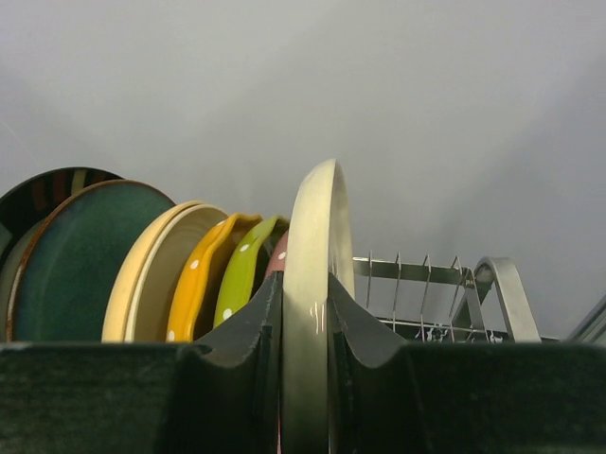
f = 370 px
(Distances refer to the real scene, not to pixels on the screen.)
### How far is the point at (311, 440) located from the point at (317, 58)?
The distance separating the point at (311, 440) and the point at (317, 58) is roughly 424 mm.

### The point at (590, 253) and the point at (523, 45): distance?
distance from the point at (590, 253) to the point at (523, 45) is roughly 356 mm

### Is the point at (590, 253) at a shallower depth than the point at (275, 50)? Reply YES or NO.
NO

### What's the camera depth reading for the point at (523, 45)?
The distance from the camera to the point at (523, 45) is 388 mm.

